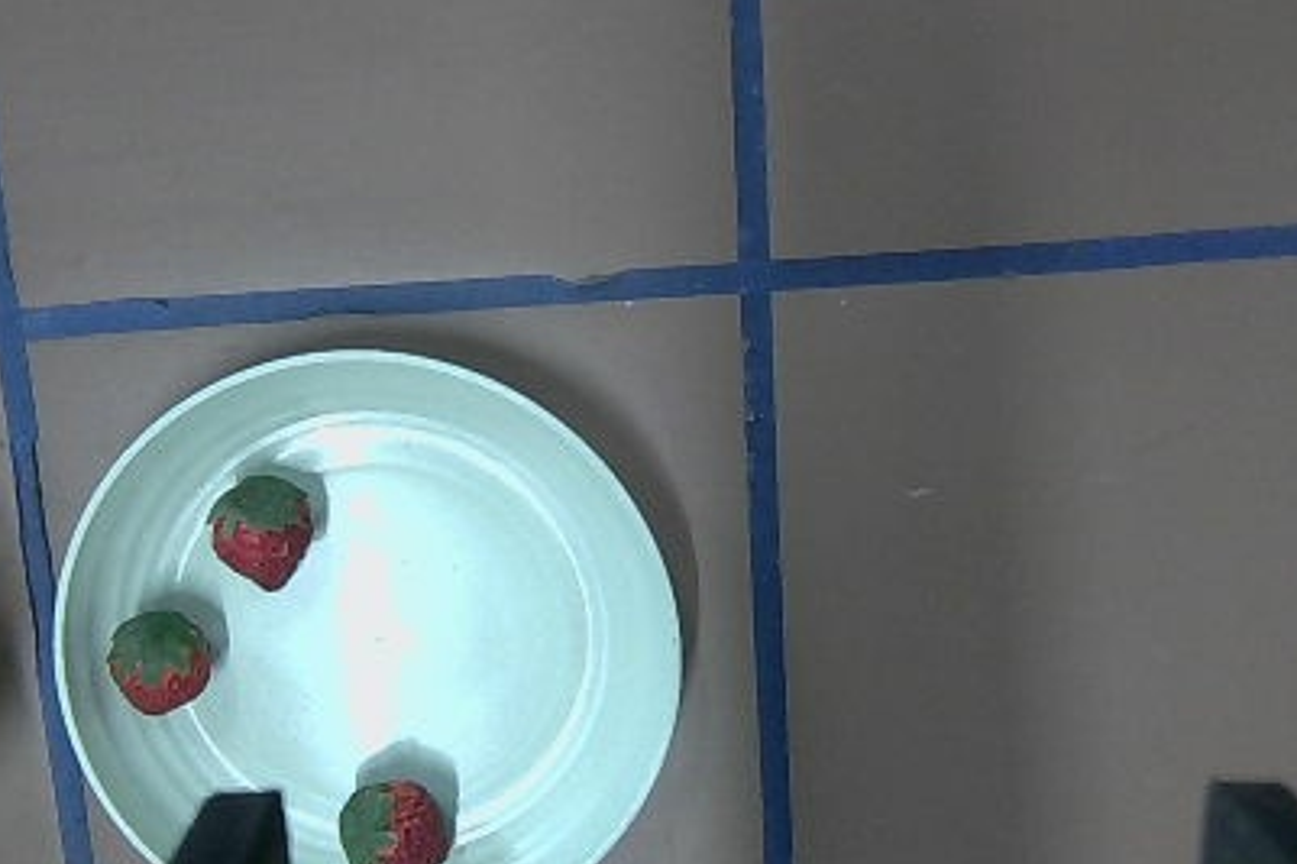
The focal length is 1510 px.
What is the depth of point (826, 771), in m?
0.512
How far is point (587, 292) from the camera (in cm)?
47.9
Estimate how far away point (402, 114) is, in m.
0.468
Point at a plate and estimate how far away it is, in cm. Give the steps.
Location: (467, 642)
Edges: (89, 502), (648, 787)
Span in the image = √((648 - 89)² + (787 - 502)²) = 627 px
Physical span ≈ 19.7 cm
Depth = focal length · physical span / span in the image = 1510 · 19.7 / 627 = 47.4 cm
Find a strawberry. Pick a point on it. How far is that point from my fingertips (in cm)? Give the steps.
Where the fingertips would meet: pixel (743, 818), depth ≈ 15.9 cm
Strawberry: pixel (396, 830), depth ≈ 48.7 cm
Ahead = object depth - fingertip depth = 48.7 - 15.9 = 32.8 cm
Right of the fingertips ≈ -8.8 cm
Down from the fingertips ≈ 8.3 cm
Straight-line distance = √(ahead² + right² + down²) = √(32.8² + (-8.8)² + 8.3²) = 35.0 cm
